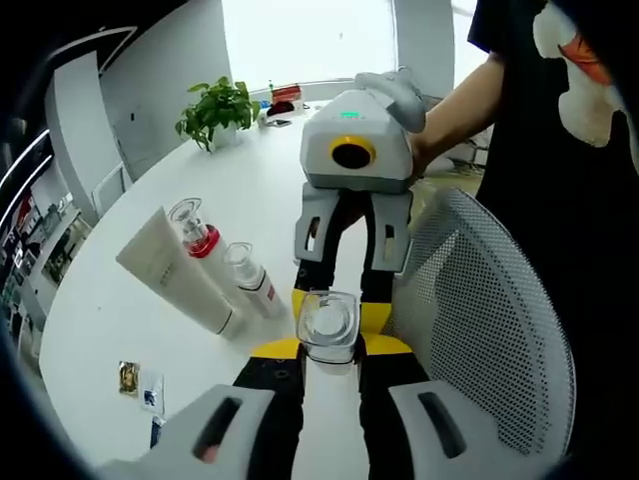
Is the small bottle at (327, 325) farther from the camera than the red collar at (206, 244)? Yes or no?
No.

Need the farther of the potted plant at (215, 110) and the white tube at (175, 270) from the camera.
potted plant

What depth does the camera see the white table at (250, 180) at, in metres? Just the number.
0.545

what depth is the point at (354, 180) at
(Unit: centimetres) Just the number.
14.4

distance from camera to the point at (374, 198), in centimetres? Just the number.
15.5

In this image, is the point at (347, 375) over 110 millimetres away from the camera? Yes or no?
Yes.

